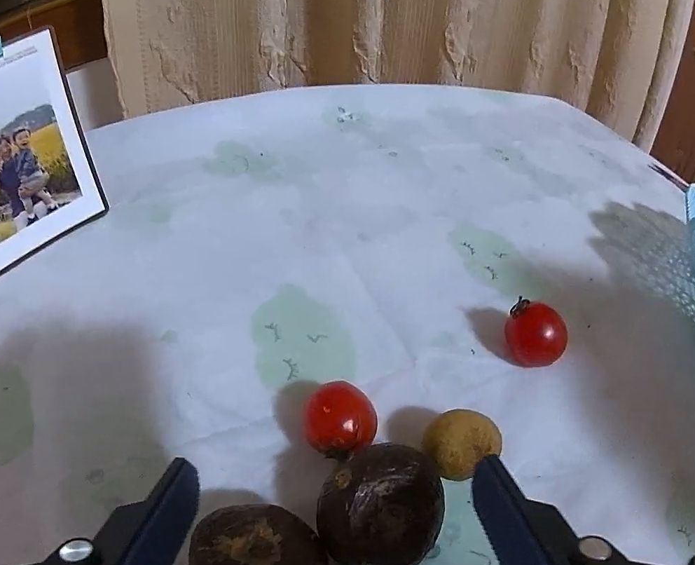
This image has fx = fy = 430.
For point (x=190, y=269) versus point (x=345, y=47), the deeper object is point (x=345, y=47).
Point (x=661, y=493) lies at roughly 13 centimeters from the camera.
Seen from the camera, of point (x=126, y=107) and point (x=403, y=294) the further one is point (x=126, y=107).
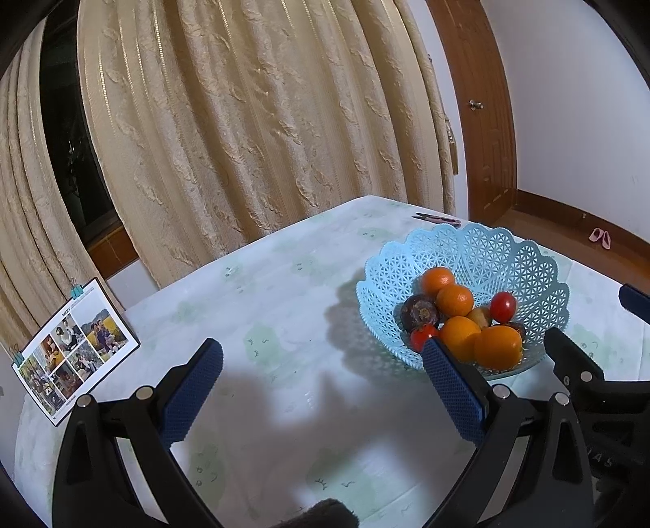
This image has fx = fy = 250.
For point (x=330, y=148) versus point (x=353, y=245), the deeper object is point (x=330, y=148).
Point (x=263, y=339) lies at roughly 29 centimeters from the camera.
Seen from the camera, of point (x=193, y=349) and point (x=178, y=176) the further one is point (x=178, y=176).
